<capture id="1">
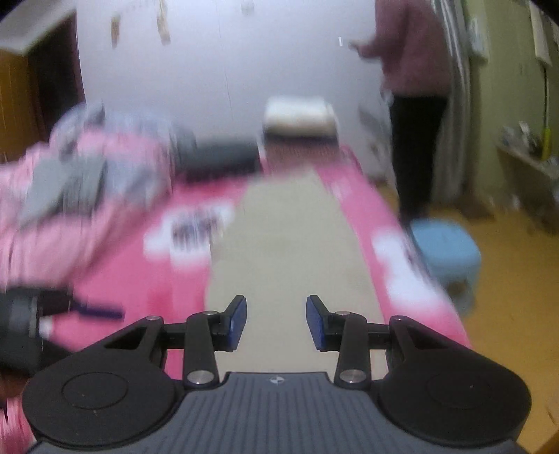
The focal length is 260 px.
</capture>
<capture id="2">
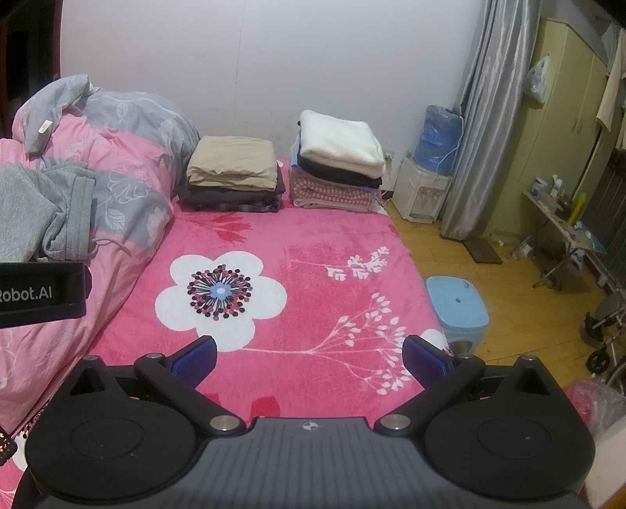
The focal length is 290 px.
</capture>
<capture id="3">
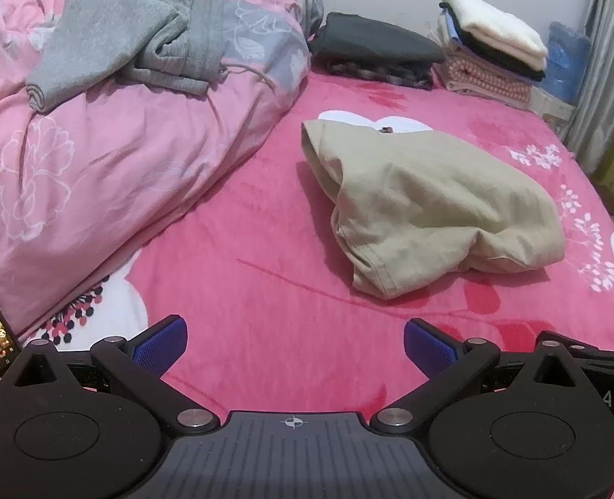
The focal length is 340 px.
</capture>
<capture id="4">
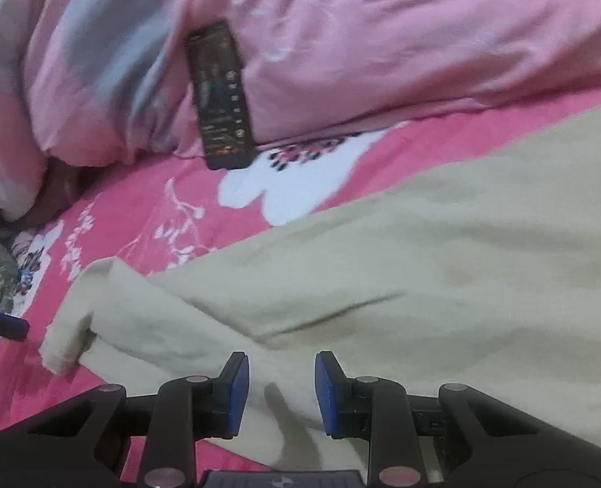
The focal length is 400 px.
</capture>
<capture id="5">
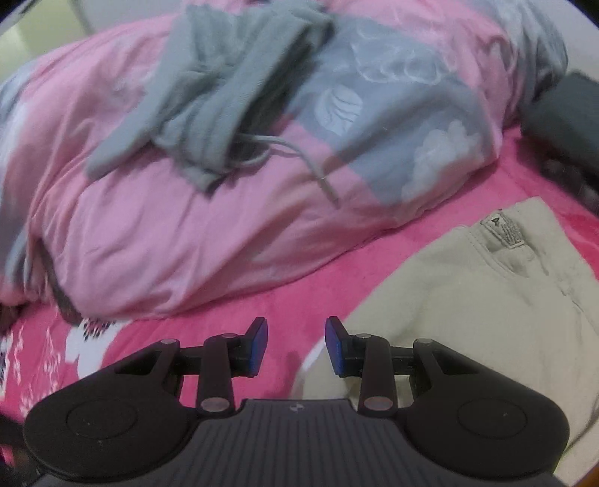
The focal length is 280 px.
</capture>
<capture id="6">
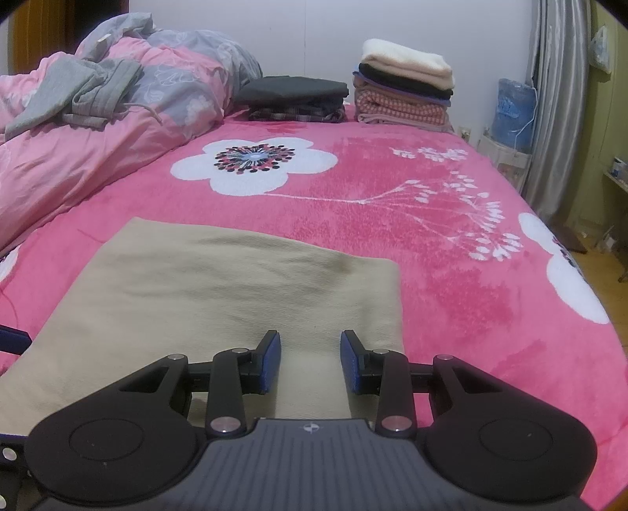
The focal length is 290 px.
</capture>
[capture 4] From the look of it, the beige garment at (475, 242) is 20cm from the camera.
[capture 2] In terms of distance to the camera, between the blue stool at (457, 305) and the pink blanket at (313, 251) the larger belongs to the blue stool.
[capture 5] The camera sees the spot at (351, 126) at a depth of 21cm.
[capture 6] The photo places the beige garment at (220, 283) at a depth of 15cm.
